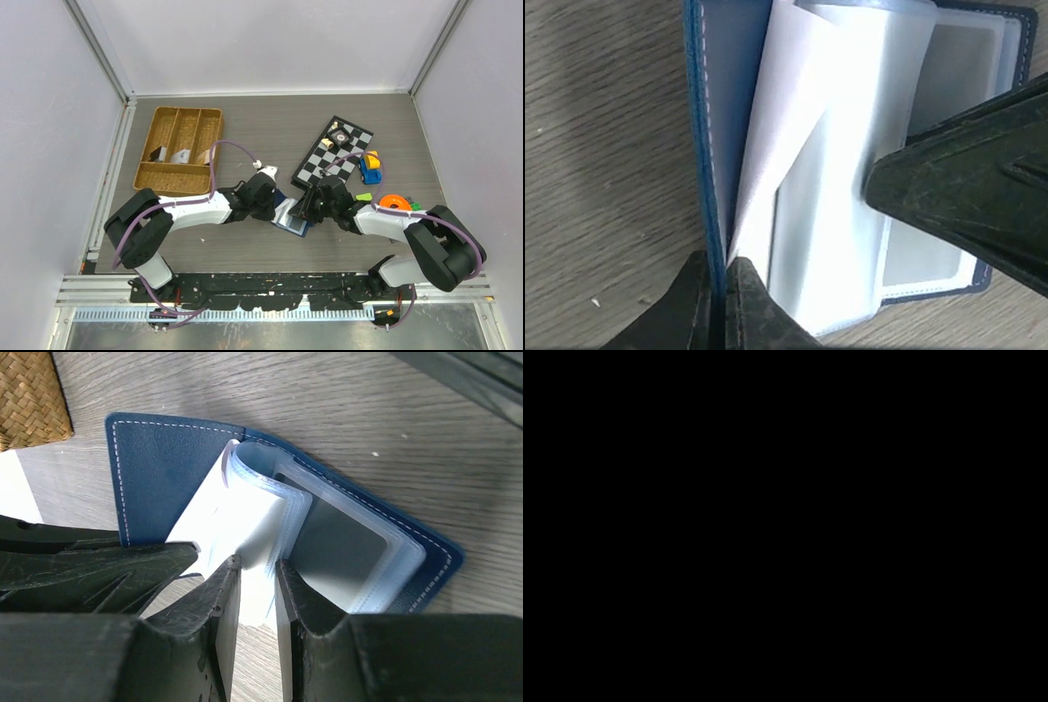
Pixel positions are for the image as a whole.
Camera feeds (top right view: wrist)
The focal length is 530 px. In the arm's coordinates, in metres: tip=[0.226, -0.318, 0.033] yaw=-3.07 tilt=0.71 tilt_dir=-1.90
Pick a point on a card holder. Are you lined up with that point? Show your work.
Card holder: pixel (721, 64)
Going straight down, the gripper lands at: (695, 247)
Error right in the image ≈ -0.003 m
Error up in the image ≈ 0.054 m
Image right, in the arm's axes = (cos(yaw), sin(yaw)) = (cos(-3.07), sin(-3.07)) = (-0.997, -0.072)
Image up, in the arm's axes = (-sin(yaw), cos(yaw)) = (0.072, -0.997)
Move = error right · image right + error up · image up = -0.003 · (-0.997, -0.072) + 0.054 · (0.072, -0.997) = (0.007, -0.054) m
Target = tip + move = (0.226, -0.318) + (0.007, -0.054) = (0.233, -0.372) m
Distance to move = √(0.007² + (-0.054)²) = 0.054 m
Lined up (within 0.02 m)? 0.054 ≥ 0.02, so no
